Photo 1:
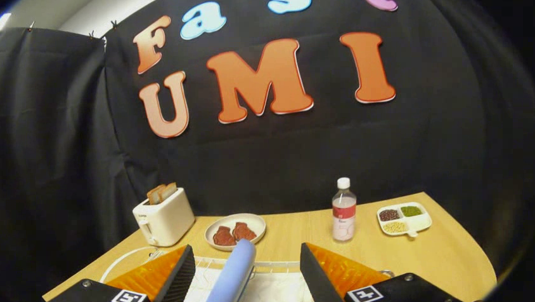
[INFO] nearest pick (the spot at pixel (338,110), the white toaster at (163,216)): The white toaster at (163,216).
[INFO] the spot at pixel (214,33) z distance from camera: 68.7 centimeters.
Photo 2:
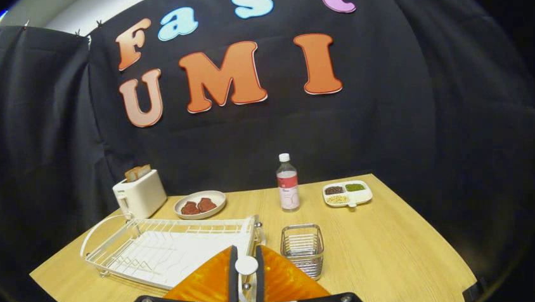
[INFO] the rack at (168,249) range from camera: 42.3 centimeters.
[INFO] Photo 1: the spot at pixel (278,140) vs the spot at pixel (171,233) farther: The spot at pixel (278,140).
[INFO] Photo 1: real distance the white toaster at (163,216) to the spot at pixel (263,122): 47.6 centimeters.
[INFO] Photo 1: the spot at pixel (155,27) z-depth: 73.0 centimeters.
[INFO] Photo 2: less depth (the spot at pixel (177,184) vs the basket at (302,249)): The basket at (302,249).
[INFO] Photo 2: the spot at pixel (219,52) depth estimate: 76.7 centimeters.
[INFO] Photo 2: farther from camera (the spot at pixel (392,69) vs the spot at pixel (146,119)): The spot at pixel (146,119).
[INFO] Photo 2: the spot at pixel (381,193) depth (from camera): 58.4 centimeters.
